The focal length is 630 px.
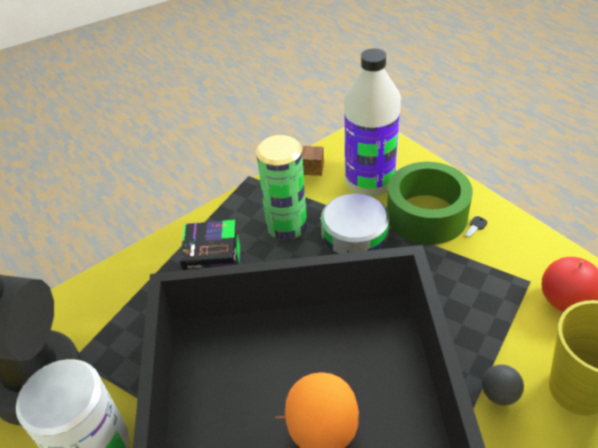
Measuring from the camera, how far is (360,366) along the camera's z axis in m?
0.670

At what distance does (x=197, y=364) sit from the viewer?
683 mm

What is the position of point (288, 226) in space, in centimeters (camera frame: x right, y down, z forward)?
(-1.3, 0.3, 78.6)

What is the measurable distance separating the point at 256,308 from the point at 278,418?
6.33 inches

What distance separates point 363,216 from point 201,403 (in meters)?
0.297

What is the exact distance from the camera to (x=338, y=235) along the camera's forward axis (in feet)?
2.503

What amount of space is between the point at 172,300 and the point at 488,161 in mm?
1448

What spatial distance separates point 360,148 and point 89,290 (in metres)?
0.383

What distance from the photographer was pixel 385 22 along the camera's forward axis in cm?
255.2

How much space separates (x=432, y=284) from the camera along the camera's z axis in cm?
65.1

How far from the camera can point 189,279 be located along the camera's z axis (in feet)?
2.222

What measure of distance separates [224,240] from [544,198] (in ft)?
4.372

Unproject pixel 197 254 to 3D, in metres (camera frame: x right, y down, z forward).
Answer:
(-0.115, 0.035, 0.714)

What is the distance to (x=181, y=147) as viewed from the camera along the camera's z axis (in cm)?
206.5

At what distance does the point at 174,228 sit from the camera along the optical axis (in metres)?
0.837

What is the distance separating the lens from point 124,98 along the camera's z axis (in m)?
2.286

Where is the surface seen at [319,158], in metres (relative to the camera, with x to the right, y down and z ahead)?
(0.029, -0.091, 0.875)

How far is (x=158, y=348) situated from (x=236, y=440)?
0.392 ft
